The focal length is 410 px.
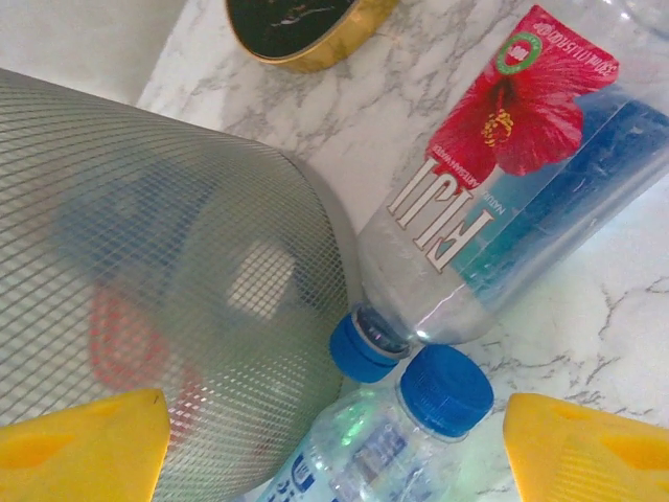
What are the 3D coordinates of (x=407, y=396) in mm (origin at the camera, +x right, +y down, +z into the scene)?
(27, 54, 155)

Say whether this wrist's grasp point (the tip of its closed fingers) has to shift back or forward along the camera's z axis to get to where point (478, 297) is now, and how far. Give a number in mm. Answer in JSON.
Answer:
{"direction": "forward", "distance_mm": 38}

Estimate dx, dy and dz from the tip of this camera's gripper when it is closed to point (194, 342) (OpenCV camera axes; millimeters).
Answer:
(-49, -6, 48)

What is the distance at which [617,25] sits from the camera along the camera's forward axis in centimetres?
14.1

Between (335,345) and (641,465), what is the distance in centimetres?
11.9

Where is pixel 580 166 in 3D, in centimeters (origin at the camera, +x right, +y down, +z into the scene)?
(6.4, -2.3, 10.6)

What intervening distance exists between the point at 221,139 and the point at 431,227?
0.119 m

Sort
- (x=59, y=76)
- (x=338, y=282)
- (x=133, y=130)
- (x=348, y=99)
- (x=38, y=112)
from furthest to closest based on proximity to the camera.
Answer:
(x=59, y=76) → (x=348, y=99) → (x=338, y=282) → (x=133, y=130) → (x=38, y=112)

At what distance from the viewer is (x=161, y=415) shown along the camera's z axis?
0.091 meters

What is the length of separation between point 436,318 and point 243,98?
0.225 m

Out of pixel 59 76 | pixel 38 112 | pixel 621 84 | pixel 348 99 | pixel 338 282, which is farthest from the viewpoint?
pixel 59 76

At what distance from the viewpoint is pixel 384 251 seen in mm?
149

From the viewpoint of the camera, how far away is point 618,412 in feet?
0.468

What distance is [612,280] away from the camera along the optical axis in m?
0.143

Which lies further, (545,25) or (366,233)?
(366,233)

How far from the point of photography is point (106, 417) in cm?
7.6

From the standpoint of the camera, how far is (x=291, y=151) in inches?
10.18

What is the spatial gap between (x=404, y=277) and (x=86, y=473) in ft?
0.347

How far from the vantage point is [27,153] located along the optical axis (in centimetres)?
11.9

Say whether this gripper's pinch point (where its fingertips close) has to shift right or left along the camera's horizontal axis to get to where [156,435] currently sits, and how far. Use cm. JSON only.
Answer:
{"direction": "left", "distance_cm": 3.9}

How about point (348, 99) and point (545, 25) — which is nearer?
point (545, 25)

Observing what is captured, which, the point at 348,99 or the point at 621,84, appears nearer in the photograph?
the point at 621,84

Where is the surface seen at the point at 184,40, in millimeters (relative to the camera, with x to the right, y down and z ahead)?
(-129, -185, 352)

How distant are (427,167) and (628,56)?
0.080 m

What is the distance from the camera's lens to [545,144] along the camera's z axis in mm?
110

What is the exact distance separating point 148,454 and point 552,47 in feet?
0.461

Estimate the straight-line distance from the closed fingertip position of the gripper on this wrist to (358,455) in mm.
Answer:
77
